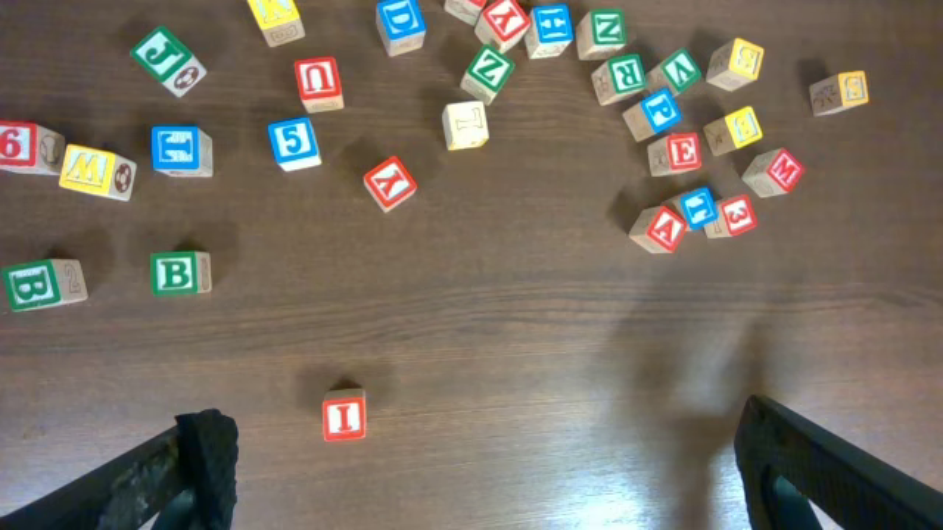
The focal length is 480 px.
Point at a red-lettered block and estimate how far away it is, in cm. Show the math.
Position in the image: (345, 402)
Edges: (344, 390), (344, 439)
Size in pixels = 439 − 390 = 49 px
True size ≈ 3.6 cm
Distance = focal length × true size / size in pixels = 480 × 3.6 / 49 = 35.3 cm
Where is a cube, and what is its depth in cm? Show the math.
Position in the image: (31, 145)
Edges: (30, 172), (33, 124)
Size in pixels = √((33 − 30)² + (172 − 124)²) = 48 px
True size ≈ 3.3 cm
Distance = focal length × true size / size in pixels = 480 × 3.3 / 48 = 33.0 cm
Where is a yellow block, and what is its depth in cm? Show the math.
Position in the image: (86, 162)
Edges: (82, 192), (92, 149)
Size in pixels = √((92 − 82)² + (192 − 149)²) = 44 px
True size ≈ 3.0 cm
Distance = focal length × true size / size in pixels = 480 × 3.0 / 44 = 32.7 cm
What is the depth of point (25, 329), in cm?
34.5
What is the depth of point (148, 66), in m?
0.334
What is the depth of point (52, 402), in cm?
34.8
